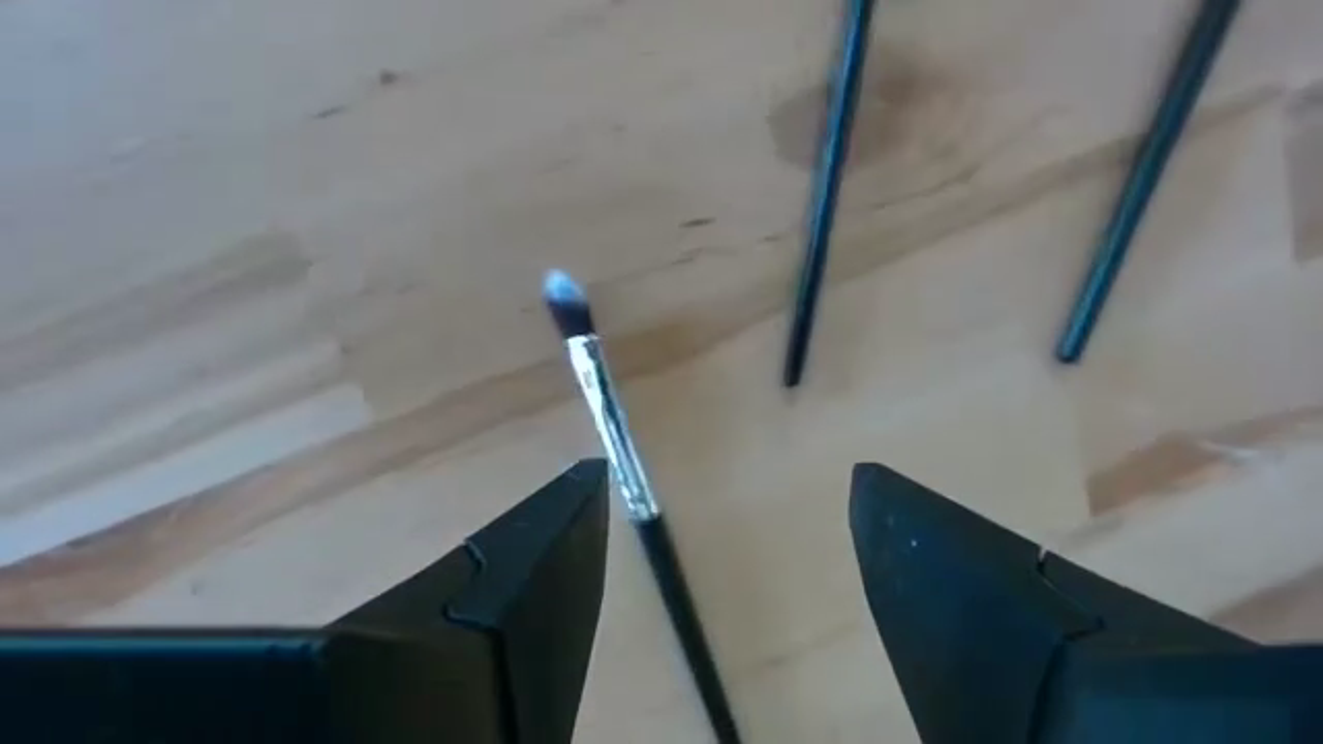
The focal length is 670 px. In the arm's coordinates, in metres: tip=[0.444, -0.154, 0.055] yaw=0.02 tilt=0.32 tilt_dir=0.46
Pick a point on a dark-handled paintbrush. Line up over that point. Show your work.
Dark-handled paintbrush: pixel (602, 414)
Spot straight below the gripper: (666, 433)
Offset right in the picture ≈ -0.014 m
Offset up in the picture ≈ 0.005 m
Picture right, in the arm's axes = (cos(yaw), sin(yaw)) = (cos(0.02), sin(0.02)) = (1.000, 0.020)
Picture up, in the arm's axes = (-sin(yaw), cos(yaw)) = (-0.020, 1.000)
Move = offset right · picture right + offset up · picture up = -0.014 · (1.000, 0.020) + 0.005 · (-0.020, 1.000) = (-0.014, 0.005) m
Goal = tip + move = (0.444, -0.154) + (-0.014, 0.005) = (0.430, -0.149) m
Length of the move = √((-0.014)² + 0.005²) = 0.015 m
Lined up to begin with (within 0.02 m)? 0.015 < 0.02, so yes
